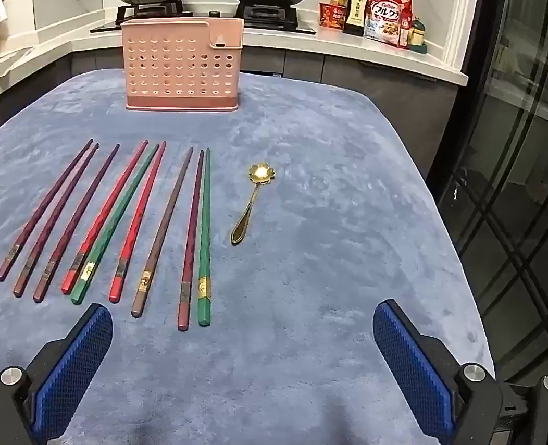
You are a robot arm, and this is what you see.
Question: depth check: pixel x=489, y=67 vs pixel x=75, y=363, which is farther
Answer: Pixel x=489, y=67

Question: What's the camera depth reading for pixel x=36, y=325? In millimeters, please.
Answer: 185 mm

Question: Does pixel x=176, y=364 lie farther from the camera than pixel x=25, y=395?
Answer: Yes

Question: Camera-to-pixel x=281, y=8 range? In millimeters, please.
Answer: 981 mm

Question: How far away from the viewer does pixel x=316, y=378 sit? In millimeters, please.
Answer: 200 mm

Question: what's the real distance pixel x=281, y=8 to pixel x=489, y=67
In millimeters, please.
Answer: 769 mm

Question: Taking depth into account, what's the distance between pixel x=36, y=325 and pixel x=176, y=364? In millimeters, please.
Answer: 114 mm

